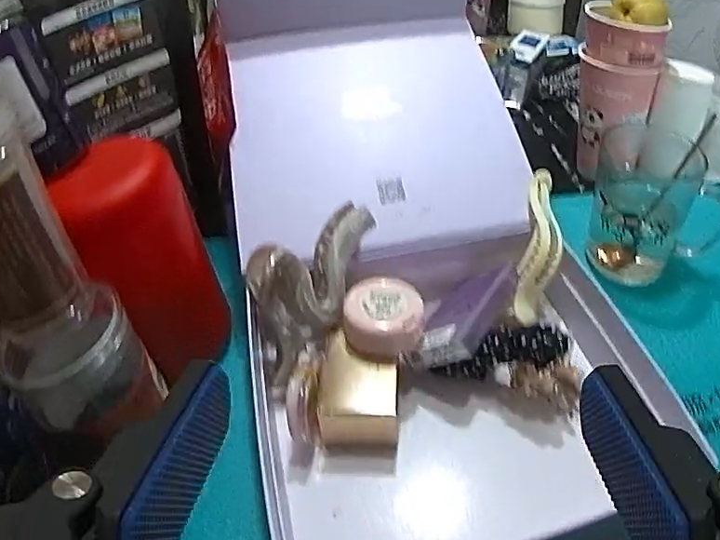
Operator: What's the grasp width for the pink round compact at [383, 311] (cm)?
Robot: ~4.7 cm
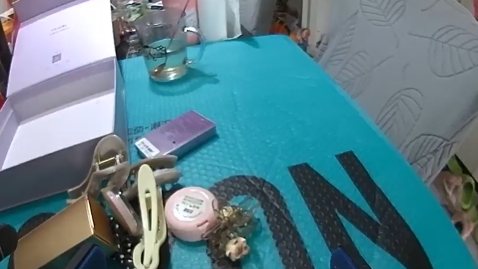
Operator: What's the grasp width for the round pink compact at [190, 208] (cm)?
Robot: ~4.5 cm
